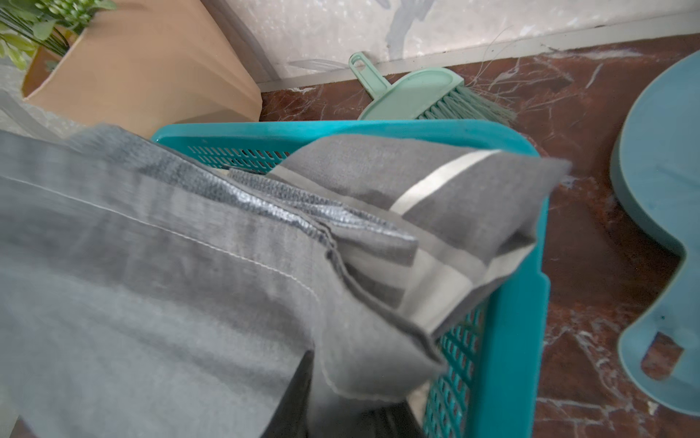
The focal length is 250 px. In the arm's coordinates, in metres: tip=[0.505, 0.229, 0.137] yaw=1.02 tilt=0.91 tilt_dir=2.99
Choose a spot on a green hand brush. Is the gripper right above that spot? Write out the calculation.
Green hand brush: pixel (413, 93)
Where the gripper would land: (411, 338)
Offset right in the image ~ 0.022 m
Offset up in the image ~ 0.222 m
Image right, in the arm's axes = (cos(yaw), sin(yaw)) = (cos(1.02), sin(1.02)) = (0.523, 0.852)
Image up, in the arm's axes = (-sin(yaw), cos(yaw)) = (-0.852, 0.523)
Move = offset right * image right + offset up * image up = 0.022 * (0.523, 0.852) + 0.222 * (-0.852, 0.523) = (-0.178, 0.135) m
Target = tip + move = (0.505, 0.229) + (-0.178, 0.135) = (0.327, 0.364) m
Length of the move = sqrt((-0.178)**2 + 0.135**2) = 0.223 m
Lined up (within 0.02 m)? 0.223 >= 0.02, so no
